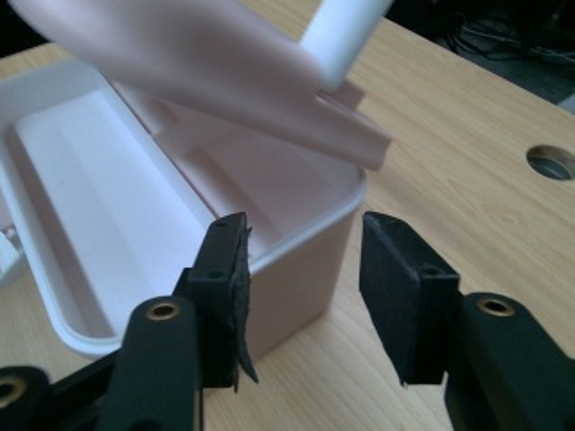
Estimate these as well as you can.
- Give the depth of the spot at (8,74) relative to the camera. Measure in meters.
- 0.479 m from the camera.
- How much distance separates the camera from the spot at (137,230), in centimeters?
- About 20.8 cm.
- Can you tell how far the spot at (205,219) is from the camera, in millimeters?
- About 204 mm from the camera.
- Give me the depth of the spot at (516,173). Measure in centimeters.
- Its depth is about 37.9 cm.
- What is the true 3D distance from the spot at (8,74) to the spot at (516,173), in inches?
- That's roughly 23.6 in.
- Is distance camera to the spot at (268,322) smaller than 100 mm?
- Nope
